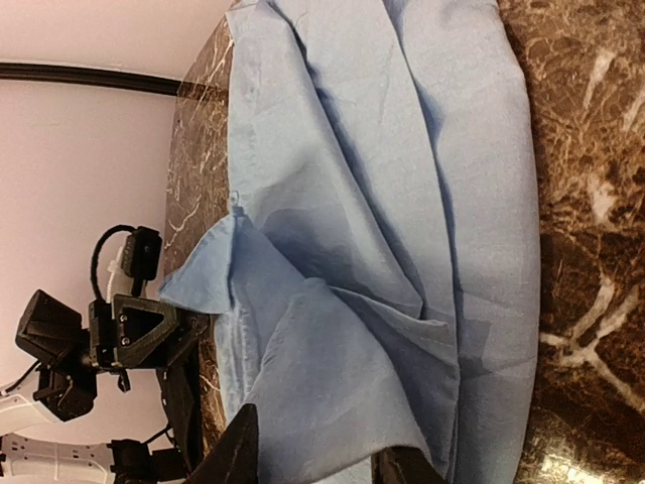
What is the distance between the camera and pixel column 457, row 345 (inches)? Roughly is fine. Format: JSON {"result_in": 5}
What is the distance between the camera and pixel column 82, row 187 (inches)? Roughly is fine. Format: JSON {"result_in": 24}
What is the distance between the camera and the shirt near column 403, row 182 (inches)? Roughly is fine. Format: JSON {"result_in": 5}
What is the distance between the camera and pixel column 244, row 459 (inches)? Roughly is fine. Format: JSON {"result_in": 3}
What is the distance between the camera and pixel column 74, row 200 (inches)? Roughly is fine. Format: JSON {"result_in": 24}
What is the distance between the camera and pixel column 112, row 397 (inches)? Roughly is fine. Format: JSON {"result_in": 25}
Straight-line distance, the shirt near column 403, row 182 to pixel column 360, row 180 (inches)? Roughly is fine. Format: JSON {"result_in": 1}
